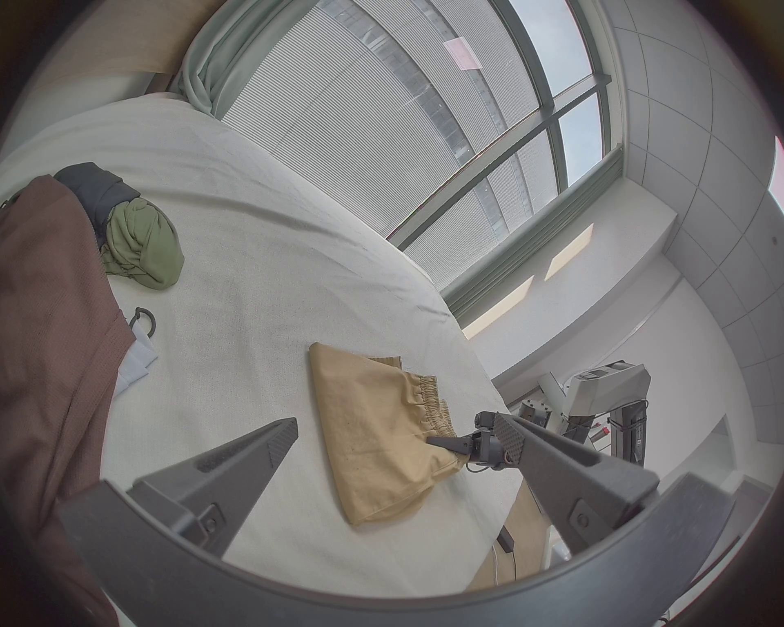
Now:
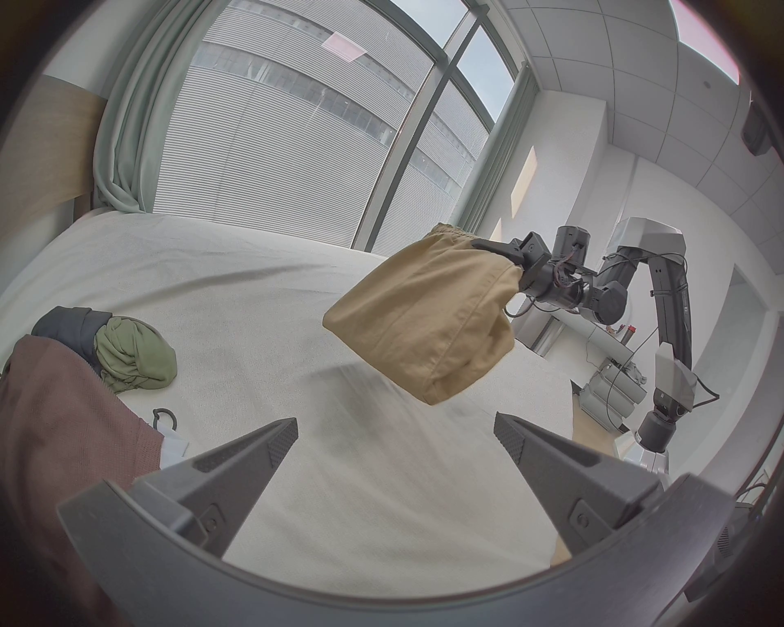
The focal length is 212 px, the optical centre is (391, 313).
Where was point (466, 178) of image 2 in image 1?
[518, 225]
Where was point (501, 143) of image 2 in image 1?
[565, 208]
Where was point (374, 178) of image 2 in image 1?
[437, 186]
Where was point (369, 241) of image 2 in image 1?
[406, 241]
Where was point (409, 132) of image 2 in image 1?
[486, 161]
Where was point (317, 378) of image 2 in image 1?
[309, 348]
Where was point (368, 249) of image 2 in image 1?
[401, 247]
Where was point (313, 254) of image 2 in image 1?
[351, 229]
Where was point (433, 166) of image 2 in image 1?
[492, 200]
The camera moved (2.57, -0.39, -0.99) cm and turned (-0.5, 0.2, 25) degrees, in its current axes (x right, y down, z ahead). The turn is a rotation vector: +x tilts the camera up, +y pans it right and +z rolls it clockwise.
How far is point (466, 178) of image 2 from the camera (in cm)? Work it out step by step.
In image 1: (518, 225)
Lens distortion: too large to triangulate
Depth by eye ≈ 170.3 cm
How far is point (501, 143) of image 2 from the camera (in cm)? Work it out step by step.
In image 1: (565, 208)
Lens distortion: too large to triangulate
Depth by eye ≈ 150.3 cm
